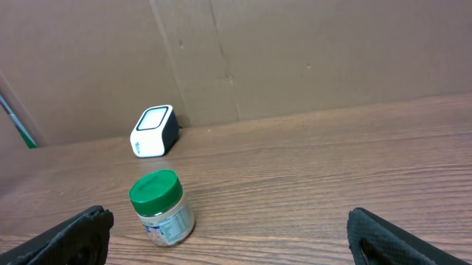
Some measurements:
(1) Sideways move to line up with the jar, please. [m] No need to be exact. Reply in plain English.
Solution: That's 0.09 m to the left.
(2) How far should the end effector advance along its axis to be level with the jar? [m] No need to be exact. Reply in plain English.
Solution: About 0.16 m along the axis.
